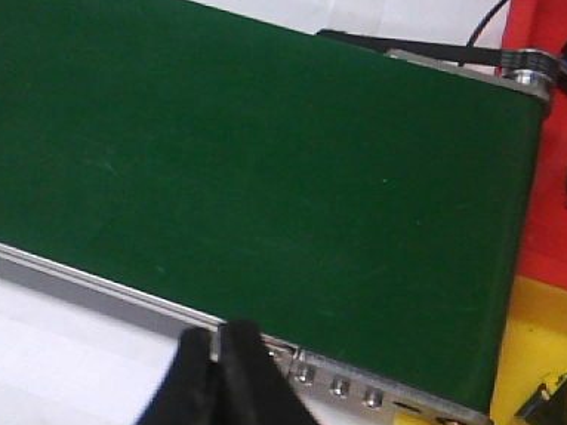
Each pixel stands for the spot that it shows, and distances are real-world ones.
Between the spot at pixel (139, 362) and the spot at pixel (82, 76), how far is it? Looks like 14cm.
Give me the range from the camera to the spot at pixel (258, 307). It's 30cm away.
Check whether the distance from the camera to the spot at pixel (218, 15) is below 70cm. yep
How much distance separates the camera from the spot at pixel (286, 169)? It's roughly 33cm from the lens.
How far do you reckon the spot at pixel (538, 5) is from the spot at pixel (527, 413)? Best guess: 22cm.
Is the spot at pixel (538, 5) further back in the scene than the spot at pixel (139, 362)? yep
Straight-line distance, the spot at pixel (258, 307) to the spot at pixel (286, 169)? About 6cm.
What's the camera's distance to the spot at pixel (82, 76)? The spot at pixel (82, 76) sits about 34cm away.
